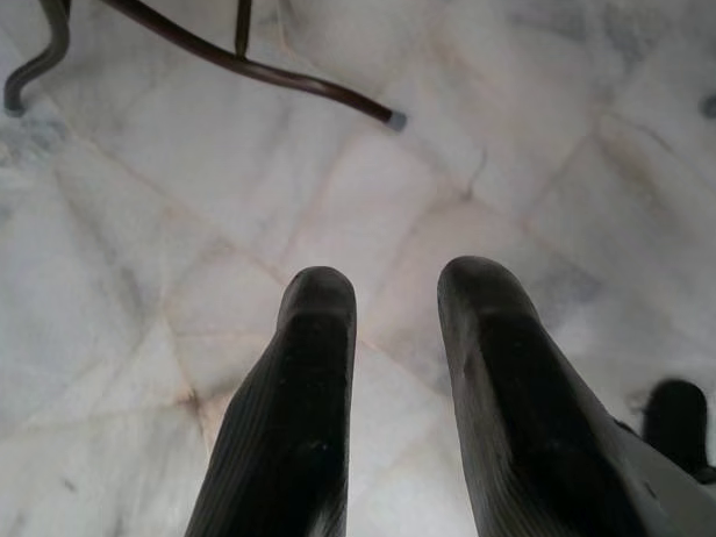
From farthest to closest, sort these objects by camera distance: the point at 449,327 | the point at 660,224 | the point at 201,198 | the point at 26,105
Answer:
the point at 26,105
the point at 201,198
the point at 660,224
the point at 449,327

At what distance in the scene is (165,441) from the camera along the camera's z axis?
0.684 m

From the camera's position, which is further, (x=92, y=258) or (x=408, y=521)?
(x=92, y=258)

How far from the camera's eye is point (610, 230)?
24.56 inches

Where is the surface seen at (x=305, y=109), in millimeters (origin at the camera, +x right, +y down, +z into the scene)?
(-79, -236, 706)

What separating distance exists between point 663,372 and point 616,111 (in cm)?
35.4

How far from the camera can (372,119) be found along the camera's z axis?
688 millimetres

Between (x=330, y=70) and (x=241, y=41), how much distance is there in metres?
0.159

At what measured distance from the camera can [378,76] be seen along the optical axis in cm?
69.4

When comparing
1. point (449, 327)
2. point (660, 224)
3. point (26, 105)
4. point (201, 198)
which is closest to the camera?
point (449, 327)

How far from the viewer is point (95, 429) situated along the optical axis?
70.3cm

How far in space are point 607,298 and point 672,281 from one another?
3.35 inches

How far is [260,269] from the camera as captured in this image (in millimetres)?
689

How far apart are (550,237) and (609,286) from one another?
9.9 centimetres

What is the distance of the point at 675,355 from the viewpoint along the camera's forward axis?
23.62 inches

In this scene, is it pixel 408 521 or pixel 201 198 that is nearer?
pixel 408 521

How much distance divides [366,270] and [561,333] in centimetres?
27.3

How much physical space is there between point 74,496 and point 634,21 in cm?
105.0

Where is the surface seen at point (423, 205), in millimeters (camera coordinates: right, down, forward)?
(92, -89, 664)

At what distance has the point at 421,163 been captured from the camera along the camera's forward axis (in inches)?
26.39

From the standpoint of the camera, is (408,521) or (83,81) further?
(83,81)

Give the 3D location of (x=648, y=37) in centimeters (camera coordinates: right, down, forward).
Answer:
(40.3, -32.1, 64.7)

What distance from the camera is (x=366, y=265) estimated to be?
0.667m
